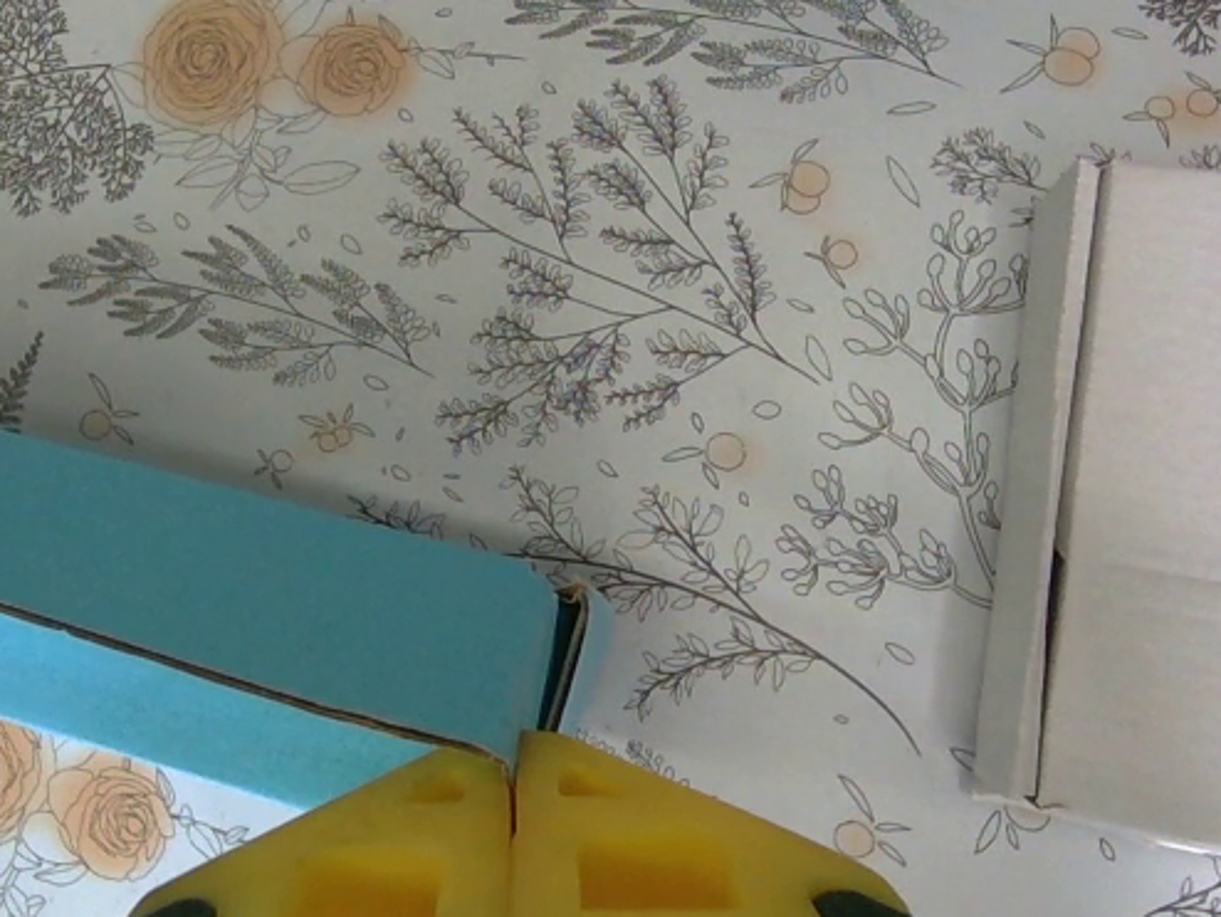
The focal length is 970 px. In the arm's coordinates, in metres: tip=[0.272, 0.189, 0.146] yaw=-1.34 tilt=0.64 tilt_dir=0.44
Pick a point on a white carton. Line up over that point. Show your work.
White carton: at (1185, 522)
Where the gripper would land: (595, 681)
Offset right in the picture ≈ 0.116 m
Offset up in the picture ≈ 0.030 m
Picture right, in the arm's axes = (cos(yaw), sin(yaw)) = (cos(-1.34), sin(-1.34)) = (0.229, -0.973)
Picture up, in the arm's axes = (-sin(yaw), cos(yaw)) = (0.973, 0.229)
Move = offset right × picture right + offset up × picture up = 0.116 × (0.229, -0.973) + 0.030 × (0.973, 0.229) = (0.056, -0.106) m
New position = tip + move = (0.272, 0.189) + (0.056, -0.106) = (0.328, 0.083) m
Length of the move = √(0.056² + (-0.106)²) = 0.120 m
Already lined up (within 0.02 m)? 0.120 ≥ 0.02, so no
